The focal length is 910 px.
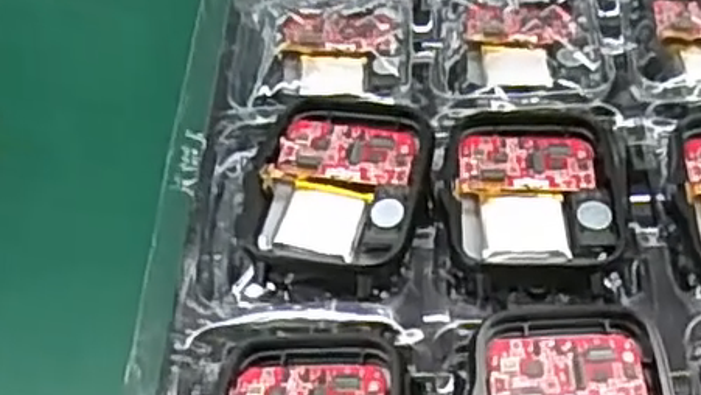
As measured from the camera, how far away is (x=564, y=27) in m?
0.238

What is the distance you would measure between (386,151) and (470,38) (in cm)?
5.6

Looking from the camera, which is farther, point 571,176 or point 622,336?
point 571,176

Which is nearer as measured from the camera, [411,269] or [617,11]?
[411,269]

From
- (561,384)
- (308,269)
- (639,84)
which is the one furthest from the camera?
(639,84)

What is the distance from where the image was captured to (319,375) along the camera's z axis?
0.591ft

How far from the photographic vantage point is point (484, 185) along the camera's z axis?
7.77 inches

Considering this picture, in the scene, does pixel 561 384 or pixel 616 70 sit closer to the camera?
pixel 561 384

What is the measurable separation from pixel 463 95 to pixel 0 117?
14.5 centimetres

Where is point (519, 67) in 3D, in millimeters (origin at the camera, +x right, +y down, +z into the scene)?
(44, -33, 232)

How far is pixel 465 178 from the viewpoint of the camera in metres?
0.198

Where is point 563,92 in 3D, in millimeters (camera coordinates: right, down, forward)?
(53, -26, 223)

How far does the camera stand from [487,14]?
245 mm

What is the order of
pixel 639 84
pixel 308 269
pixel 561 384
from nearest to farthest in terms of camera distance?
pixel 561 384 < pixel 308 269 < pixel 639 84

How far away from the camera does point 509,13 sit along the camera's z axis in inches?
9.65

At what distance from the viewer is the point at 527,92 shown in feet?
0.739

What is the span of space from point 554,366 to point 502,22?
0.351 feet

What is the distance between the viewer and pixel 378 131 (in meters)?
0.207

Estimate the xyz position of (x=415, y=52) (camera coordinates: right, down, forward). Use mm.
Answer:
(17, -38, 240)

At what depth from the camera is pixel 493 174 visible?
19.9cm

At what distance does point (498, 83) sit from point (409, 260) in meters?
0.056

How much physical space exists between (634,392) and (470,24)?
115mm

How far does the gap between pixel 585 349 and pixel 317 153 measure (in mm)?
73
